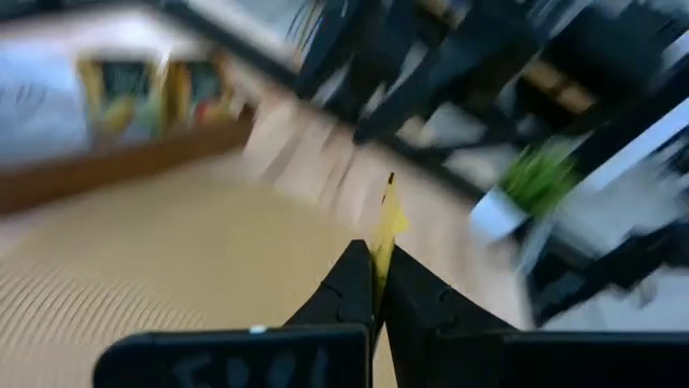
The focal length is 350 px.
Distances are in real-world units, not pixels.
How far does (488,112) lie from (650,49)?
0.228 feet

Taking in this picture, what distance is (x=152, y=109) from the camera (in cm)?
32.8

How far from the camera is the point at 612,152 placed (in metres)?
0.49

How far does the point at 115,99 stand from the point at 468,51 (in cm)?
29.8

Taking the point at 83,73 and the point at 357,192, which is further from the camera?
the point at 357,192

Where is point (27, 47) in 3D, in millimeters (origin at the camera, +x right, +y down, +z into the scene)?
(-338, -157, 365)

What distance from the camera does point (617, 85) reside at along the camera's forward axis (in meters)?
0.13

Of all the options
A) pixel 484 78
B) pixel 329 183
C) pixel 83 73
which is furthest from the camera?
pixel 329 183

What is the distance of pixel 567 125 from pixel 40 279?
1.100ft

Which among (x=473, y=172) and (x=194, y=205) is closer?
(x=194, y=205)

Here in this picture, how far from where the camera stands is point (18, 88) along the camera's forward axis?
0.775ft

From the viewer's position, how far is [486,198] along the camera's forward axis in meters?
0.55

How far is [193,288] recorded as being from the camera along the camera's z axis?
28.0 centimetres

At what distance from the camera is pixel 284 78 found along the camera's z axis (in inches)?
22.17

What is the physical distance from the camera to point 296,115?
52.7 cm

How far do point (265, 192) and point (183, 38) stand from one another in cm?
30.7

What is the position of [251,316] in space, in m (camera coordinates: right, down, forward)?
(-0.079, 0.098, 0.287)
